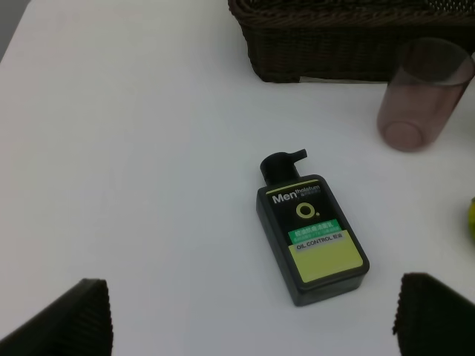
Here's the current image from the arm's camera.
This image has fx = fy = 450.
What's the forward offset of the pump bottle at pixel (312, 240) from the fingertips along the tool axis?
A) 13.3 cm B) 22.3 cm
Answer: B
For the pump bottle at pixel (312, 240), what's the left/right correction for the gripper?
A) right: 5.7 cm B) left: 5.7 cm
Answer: A
